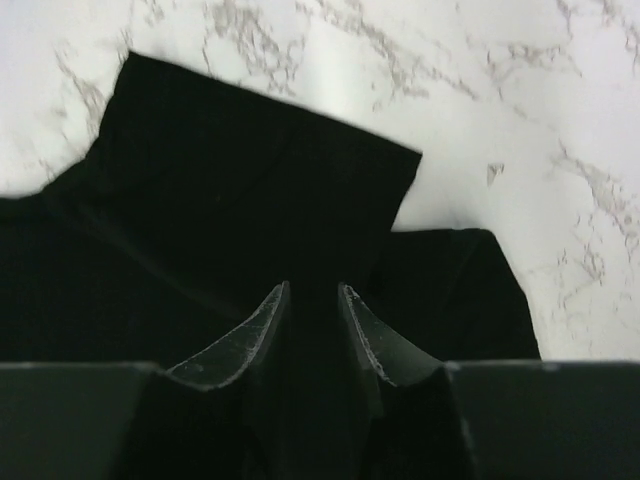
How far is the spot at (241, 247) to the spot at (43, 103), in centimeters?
15.1 cm.
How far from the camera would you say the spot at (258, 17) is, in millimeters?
227 mm.
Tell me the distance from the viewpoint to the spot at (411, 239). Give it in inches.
8.9 in.
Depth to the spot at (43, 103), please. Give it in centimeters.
23.5 cm.
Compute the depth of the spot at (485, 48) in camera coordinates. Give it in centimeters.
22.2 cm.
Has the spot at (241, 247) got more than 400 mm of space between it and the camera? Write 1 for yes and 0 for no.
0
